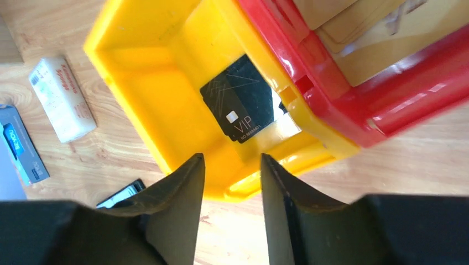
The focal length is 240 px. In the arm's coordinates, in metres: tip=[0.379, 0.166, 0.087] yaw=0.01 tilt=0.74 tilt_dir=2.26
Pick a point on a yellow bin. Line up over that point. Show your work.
Yellow bin: at (166, 47)
Where the gripper would land: (268, 127)
Error right in the image ≈ -0.104 m
Error up in the image ≈ 0.070 m
Image right, in the arm's axes = (cos(yaw), sin(yaw)) = (cos(0.01), sin(0.01)) = (1.000, 0.010)
Image up, in the arm's axes = (-sin(yaw), cos(yaw)) = (-0.010, 1.000)
Move = error right × image right + error up × image up = -0.104 × (1.000, 0.010) + 0.070 × (-0.010, 1.000) = (-0.105, 0.069) m
Target = tip + move = (0.379, 0.166) + (-0.105, 0.069) = (0.274, 0.235) m
Distance to move = √((-0.105)² + 0.069²) = 0.126 m
Lined up before the move (within 0.02 m)? 0.126 ≥ 0.02, so no
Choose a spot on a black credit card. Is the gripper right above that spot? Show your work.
Black credit card: at (243, 102)
Where the gripper would land: (268, 127)
Error right in the image ≈ -0.024 m
Error up in the image ≈ 0.020 m
Image right, in the arm's axes = (cos(yaw), sin(yaw)) = (cos(0.01), sin(0.01)) = (1.000, 0.010)
Image up, in the arm's axes = (-sin(yaw), cos(yaw)) = (-0.010, 1.000)
Move = error right × image right + error up × image up = -0.024 × (1.000, 0.010) + 0.020 × (-0.010, 1.000) = (-0.024, 0.020) m
Target = tip + move = (0.379, 0.166) + (-0.024, 0.020) = (0.355, 0.186) m
Distance to move = √((-0.024)² + 0.020²) = 0.031 m
Lined up (within 0.02 m)? 0.031 ≥ 0.02, so no
